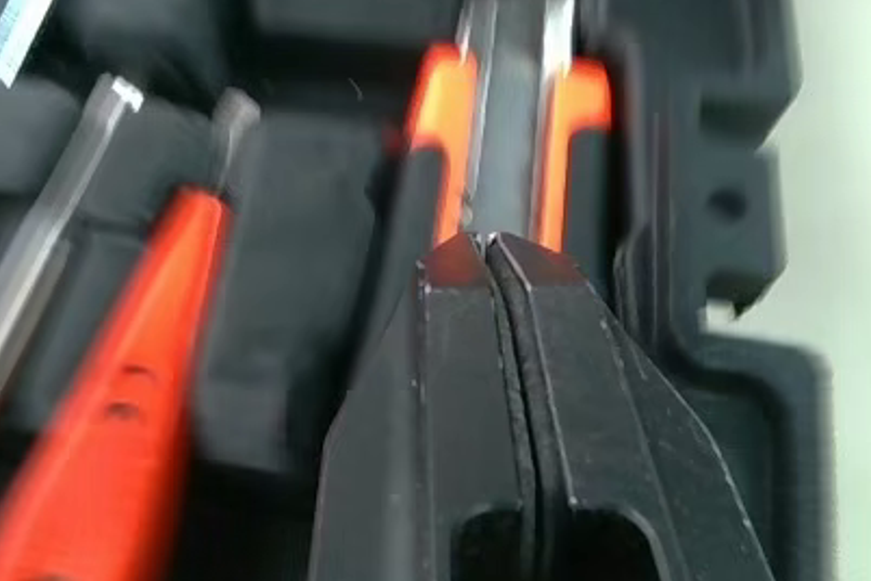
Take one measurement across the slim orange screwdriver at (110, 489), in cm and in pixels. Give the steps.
Real size ≈ 1.8 cm
Opposite edges: (31, 453), (176, 520)
Size in the image = √((176 - 31)² + (520 - 453)²) = 160 px
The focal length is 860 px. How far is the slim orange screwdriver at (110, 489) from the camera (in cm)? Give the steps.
Distance from the camera = focal length · real size / size in the image = 860 · 1.8 / 160 = 9.7 cm
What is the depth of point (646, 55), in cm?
12.2
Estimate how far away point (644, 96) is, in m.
0.12
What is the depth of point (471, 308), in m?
0.08
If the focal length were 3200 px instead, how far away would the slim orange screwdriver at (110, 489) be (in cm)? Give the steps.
Distance from the camera = focal length · real size / size in the image = 3200 · 1.8 / 160 = 36.0 cm
